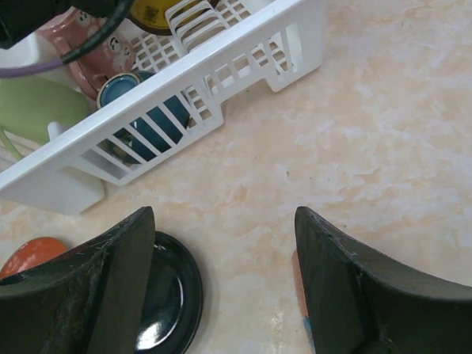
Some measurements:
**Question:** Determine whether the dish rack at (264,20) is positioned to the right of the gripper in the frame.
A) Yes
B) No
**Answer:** A) Yes

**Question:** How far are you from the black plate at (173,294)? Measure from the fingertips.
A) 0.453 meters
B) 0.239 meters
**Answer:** B) 0.239 meters

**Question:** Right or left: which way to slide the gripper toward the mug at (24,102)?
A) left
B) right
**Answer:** A) left

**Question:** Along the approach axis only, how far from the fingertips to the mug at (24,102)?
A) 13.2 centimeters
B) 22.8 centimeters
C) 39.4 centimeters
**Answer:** B) 22.8 centimeters

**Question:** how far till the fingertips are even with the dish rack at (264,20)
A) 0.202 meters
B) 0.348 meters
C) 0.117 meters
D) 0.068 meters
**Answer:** A) 0.202 meters

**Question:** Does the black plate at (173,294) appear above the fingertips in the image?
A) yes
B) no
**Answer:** B) no

